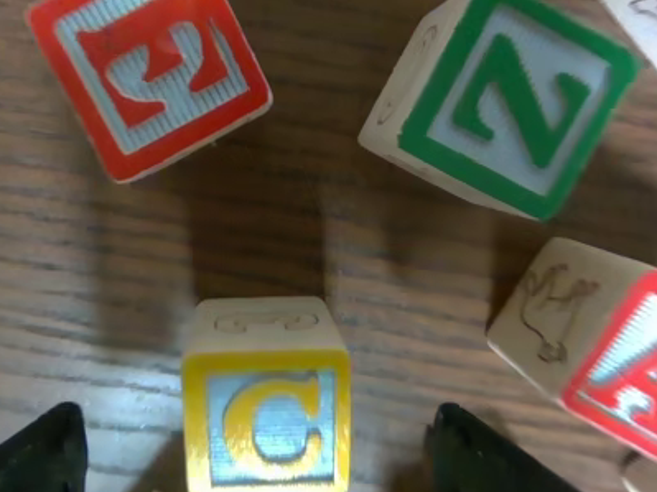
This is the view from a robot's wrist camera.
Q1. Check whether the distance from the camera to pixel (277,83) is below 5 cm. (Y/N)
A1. N

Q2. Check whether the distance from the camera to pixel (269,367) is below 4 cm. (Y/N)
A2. N

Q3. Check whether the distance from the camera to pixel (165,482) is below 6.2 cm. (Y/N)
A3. N

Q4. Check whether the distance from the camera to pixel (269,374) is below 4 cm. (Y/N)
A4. N

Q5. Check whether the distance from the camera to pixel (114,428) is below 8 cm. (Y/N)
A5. N

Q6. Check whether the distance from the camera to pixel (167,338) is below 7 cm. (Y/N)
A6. N

